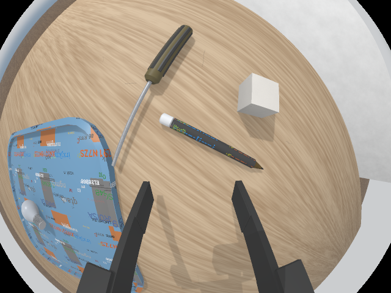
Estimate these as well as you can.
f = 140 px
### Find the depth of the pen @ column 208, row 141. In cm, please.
11.0

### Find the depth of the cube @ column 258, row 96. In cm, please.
9.4

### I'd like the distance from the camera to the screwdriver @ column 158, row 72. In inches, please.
3.9

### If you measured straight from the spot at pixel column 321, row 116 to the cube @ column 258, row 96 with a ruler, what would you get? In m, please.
0.147

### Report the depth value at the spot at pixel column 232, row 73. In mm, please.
121

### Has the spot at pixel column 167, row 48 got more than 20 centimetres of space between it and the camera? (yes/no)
No.

